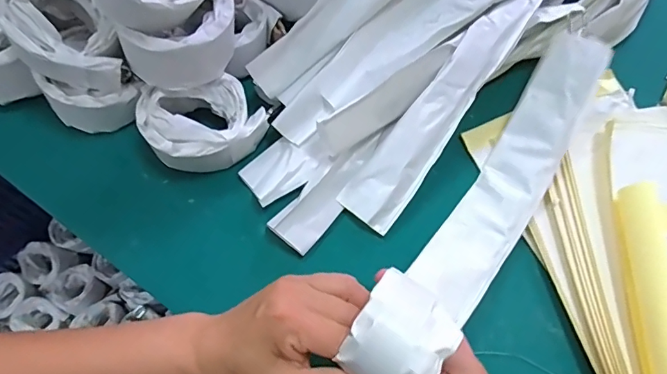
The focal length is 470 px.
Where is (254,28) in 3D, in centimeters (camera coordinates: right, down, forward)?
(-7.6, -15.3, 45.2)

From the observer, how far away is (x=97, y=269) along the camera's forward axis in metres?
1.036

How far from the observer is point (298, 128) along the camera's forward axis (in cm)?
43.6

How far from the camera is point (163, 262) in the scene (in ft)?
1.373

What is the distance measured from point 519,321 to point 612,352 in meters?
0.072

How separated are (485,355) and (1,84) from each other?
492mm

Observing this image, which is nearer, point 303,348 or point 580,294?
point 303,348

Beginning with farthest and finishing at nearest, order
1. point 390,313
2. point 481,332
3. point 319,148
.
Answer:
point 319,148, point 481,332, point 390,313

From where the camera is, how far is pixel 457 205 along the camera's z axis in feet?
1.387

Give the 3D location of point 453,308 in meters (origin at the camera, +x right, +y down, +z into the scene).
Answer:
(0.092, 0.093, 0.360)

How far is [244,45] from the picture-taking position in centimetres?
44.4

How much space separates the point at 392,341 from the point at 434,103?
23.4 cm

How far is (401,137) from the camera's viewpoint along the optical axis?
1.372ft

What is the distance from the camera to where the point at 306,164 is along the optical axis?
42.6 centimetres

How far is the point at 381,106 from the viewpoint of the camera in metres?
0.412

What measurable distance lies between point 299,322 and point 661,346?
28.0 centimetres

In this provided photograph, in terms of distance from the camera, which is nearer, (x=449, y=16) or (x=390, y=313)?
(x=390, y=313)

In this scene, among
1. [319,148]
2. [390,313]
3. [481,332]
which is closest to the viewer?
[390,313]

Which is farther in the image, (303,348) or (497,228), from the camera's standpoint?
(497,228)

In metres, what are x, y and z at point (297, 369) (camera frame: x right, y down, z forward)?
(-0.021, 0.109, 0.280)

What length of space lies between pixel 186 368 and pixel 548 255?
307mm

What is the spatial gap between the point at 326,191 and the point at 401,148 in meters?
0.077

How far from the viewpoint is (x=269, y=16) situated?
0.463 metres
